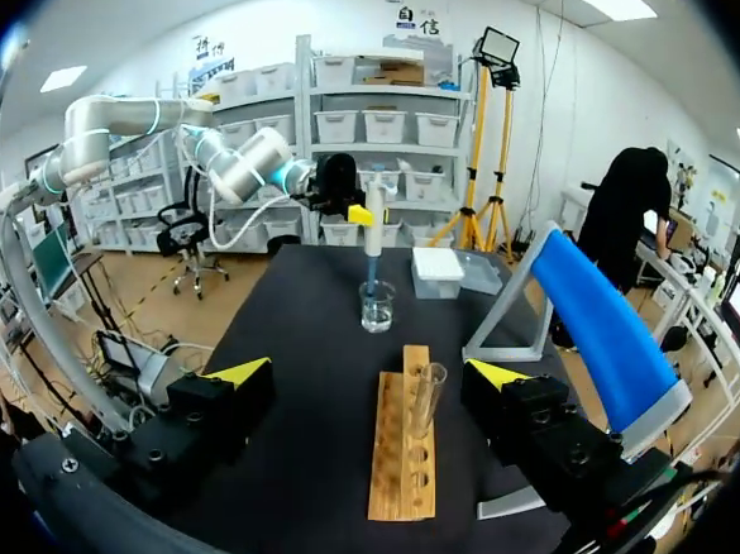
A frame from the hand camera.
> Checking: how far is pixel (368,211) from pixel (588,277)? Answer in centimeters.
31.1 cm
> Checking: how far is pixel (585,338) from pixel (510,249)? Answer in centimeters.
224.3 cm
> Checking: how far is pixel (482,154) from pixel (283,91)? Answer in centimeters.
168.6 cm
